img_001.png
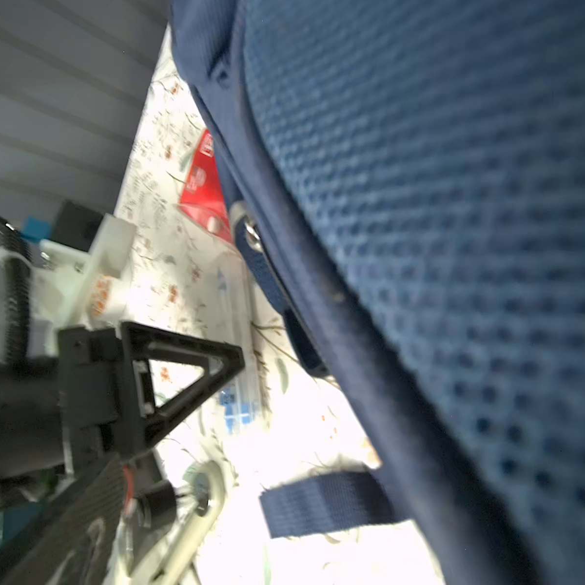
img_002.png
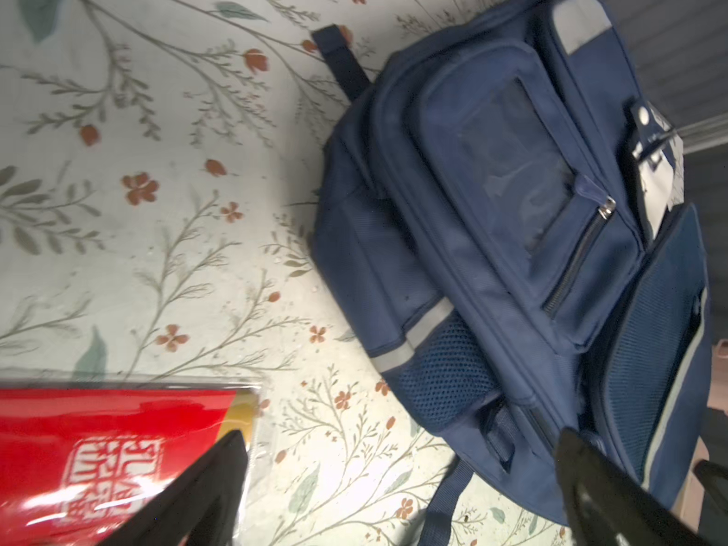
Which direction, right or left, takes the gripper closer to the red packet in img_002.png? Left.
